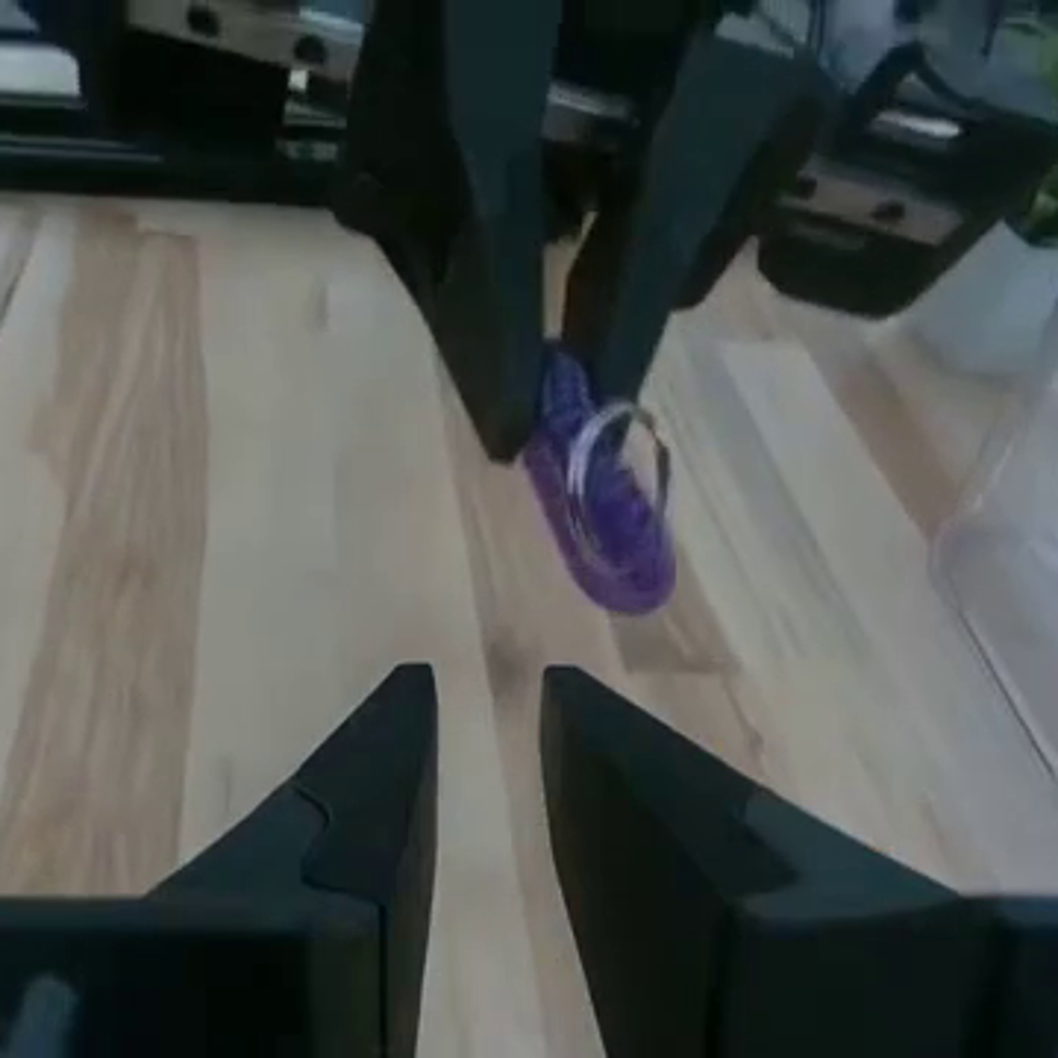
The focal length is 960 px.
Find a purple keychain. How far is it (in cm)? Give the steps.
Pixel: (606, 518)
Opposite edges: (553, 351), (656, 608)
Size in pixels = sqrt((656 - 553)^2 + (608 - 351)^2) = 277 px
Actual size ≈ 4.2 cm
Depth = focal length * actual size / size in pixels = 960 * 4.2 / 277 = 14.6 cm
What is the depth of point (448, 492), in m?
0.342
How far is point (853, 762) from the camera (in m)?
0.279
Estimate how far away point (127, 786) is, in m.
0.250
